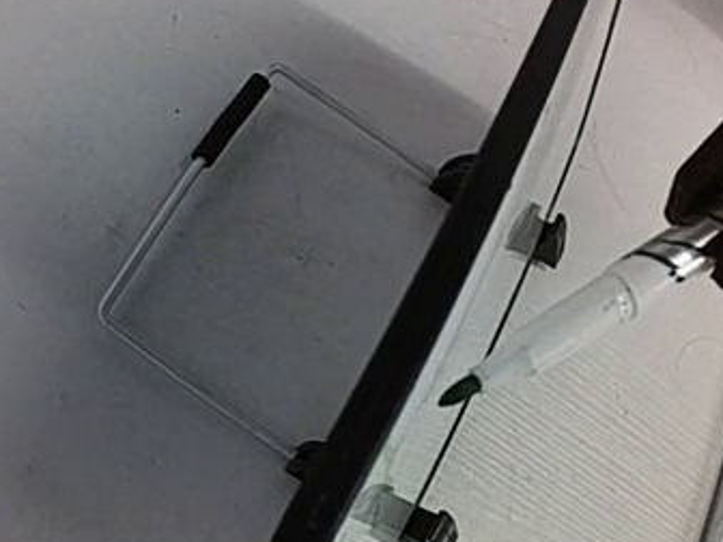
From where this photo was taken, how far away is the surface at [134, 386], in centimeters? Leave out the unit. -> 27.9
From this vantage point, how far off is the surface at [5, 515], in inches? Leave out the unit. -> 9.5
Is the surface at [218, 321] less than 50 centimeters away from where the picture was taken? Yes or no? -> yes
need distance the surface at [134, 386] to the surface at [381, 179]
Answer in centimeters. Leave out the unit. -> 15.5
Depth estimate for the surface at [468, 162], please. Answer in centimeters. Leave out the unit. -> 36.6
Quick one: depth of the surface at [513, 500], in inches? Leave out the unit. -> 12.3
